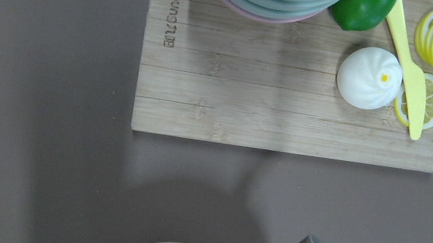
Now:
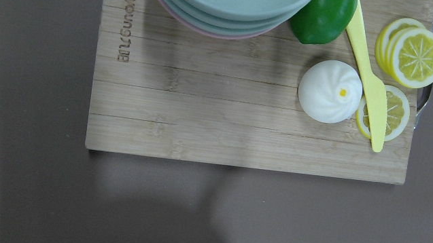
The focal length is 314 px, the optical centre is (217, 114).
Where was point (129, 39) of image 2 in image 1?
[175, 25]
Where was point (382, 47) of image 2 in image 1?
[421, 35]
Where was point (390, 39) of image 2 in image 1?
[430, 27]
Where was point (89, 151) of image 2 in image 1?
[133, 132]
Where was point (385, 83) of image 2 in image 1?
[424, 71]
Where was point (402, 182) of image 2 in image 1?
out of view
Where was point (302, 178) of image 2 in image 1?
[337, 165]
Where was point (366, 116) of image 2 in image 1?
[404, 104]
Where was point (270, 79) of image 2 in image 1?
[310, 65]
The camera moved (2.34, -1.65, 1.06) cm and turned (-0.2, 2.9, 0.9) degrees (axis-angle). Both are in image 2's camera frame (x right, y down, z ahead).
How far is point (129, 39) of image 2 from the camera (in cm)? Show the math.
In image 1: (175, 25)
Lens distortion: small
Corrected for the turn = (175, 25) rotated by (0.2, -2.9, -0.9) degrees = (157, 24)
Disparity in x = 157 - 129 = 28 px
Pixels from centre = 157 - 217 = -60 px
Depth = (focal length * move right - pixels from centre * move ahead) / disparity = (314 * 2.34 - (-60) * 1.06) / 28 = (734.76 - (-63.6)) / 28 = 798.36 / 28 = 28.5 cm
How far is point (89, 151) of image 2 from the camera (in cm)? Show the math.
In image 1: (133, 132)
Lens distortion: small
Corrected for the turn = (133, 132) rotated by (0.2, -2.9, -0.9) degrees = (116, 133)
Disparity in x = 116 - 89 = 27 px
Pixels from centre = 116 - 217 = -101 px
Depth = (focal length * move right - pixels from centre * move ahead) / disparity = (314 * 2.34 - (-101) * 1.06) / 27 = (734.76 - (-107.06)) / 27 = 841.82 / 27 = 31.2 cm
